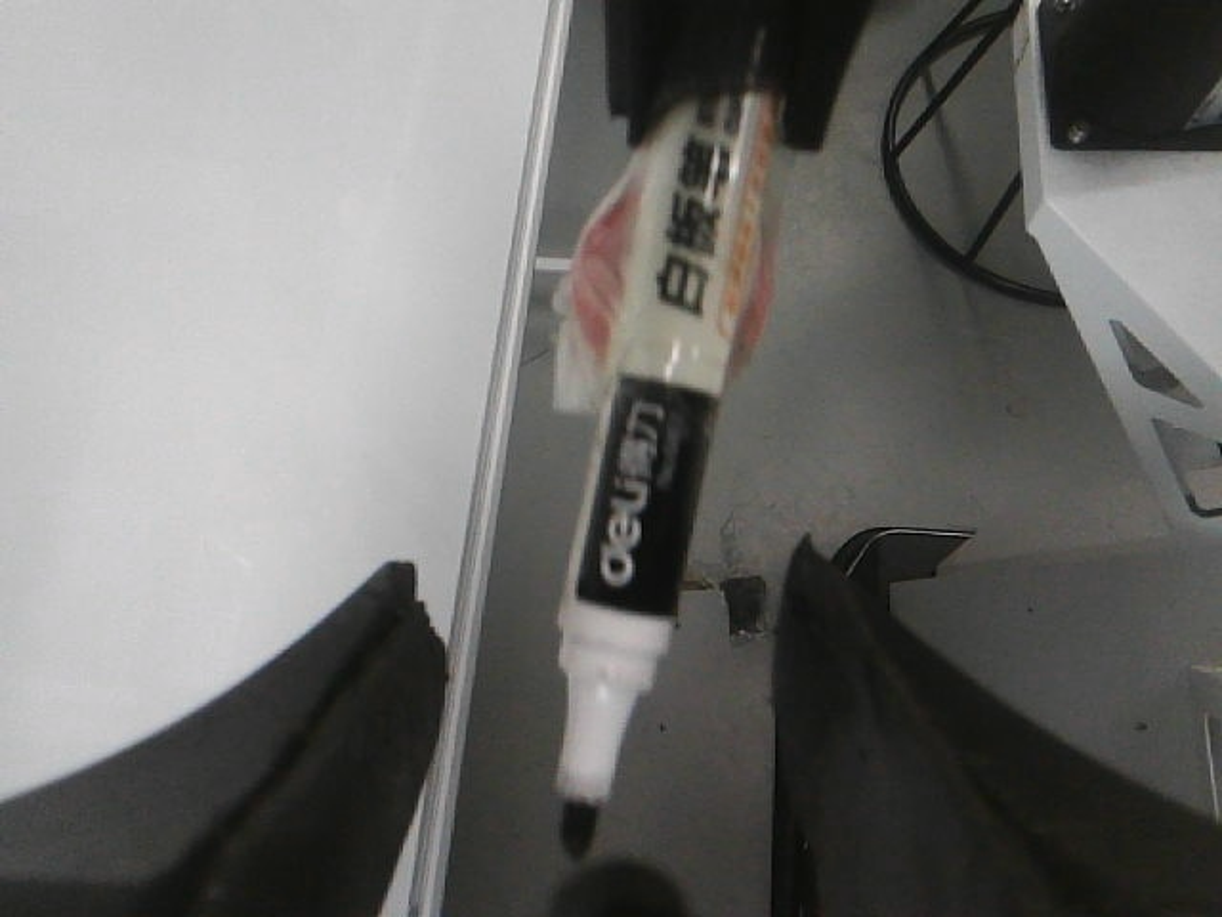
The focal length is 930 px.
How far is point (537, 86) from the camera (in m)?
0.525
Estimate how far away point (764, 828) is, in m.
1.020
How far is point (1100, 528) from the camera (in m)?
1.119
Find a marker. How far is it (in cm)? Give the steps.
Location: (697, 239)
Edge pixels: (592, 459), (701, 480)
Apparent size = √((701 − 592)² + (480 − 459)²) = 111 px
Actual size ≈ 1.4 cm
Depth = focal length × actual size / apparent size = 930 × 1.4 / 111 = 11.7 cm
